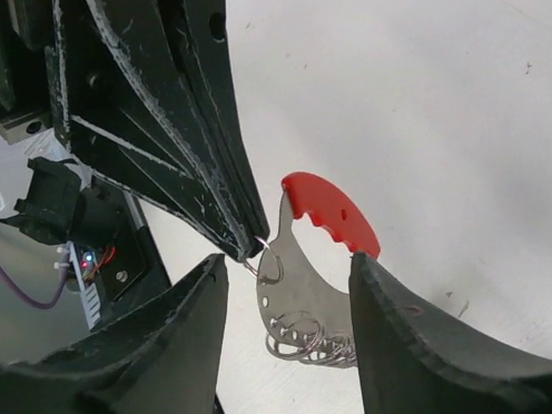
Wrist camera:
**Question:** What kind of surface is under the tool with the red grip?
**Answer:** It is over a plain white surface with a few small marks and scuffs.

**Question:** Which one is less deep in the scene, the spot at pixel (96, 29) or the spot at pixel (82, 305)? Answer in JSON.
**Answer:** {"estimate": "spot at pixel (96, 29)"}

**Question:** Depth check: which is nearer the camera, the spot at pixel (138, 303) or the spot at pixel (197, 283)? Answer in JSON.
**Answer:** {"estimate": "spot at pixel (197, 283)"}

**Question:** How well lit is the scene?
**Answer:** Fairly bright and even

**Question:** Give an estimate of the distance between the spot at pixel (96, 29) and the white table at (543, 46). In cm, please. Answer in JSON.
**Answer:** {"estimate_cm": 39.1}

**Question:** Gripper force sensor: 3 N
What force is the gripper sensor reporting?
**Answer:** The gripper force sensor reports 3 N.

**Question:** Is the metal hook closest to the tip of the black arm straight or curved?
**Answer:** Curved

**Question:** Distance of the white table at (543, 46) from the lens? In cm, please. Answer in JSON.
**Answer:** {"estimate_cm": 40.3}

